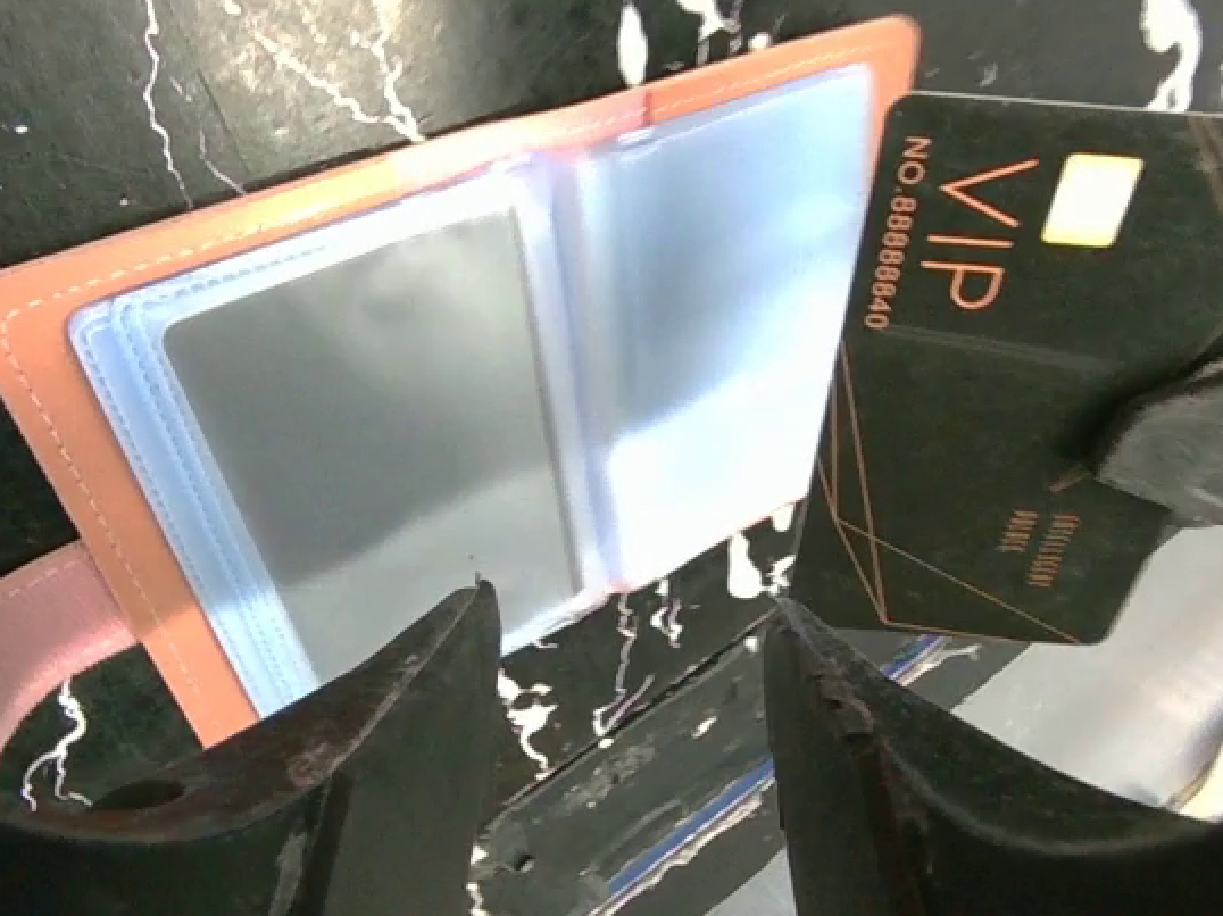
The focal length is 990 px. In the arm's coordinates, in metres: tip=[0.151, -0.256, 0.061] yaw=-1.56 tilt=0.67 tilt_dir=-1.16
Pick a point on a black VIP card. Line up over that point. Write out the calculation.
Black VIP card: pixel (1087, 235)
Where the gripper would land: (504, 490)
Error right in the picture ≈ 0.047 m
Error up in the picture ≈ 0.058 m
Picture right, in the arm's axes = (cos(yaw), sin(yaw)) = (cos(-1.56), sin(-1.56)) = (0.011, -1.000)
Picture up, in the arm's axes = (-sin(yaw), cos(yaw)) = (1.000, 0.011)
Move = error right · picture right + error up · picture up = 0.047 · (0.011, -1.000) + 0.058 · (1.000, 0.011) = (0.059, -0.046) m
Target = tip + move = (0.151, -0.256) + (0.059, -0.046) = (0.210, -0.302) m
Length of the move = √(0.059² + (-0.046)²) = 0.075 m
Lined up before the move (within 0.02 m)? 0.075 ≥ 0.02, so no
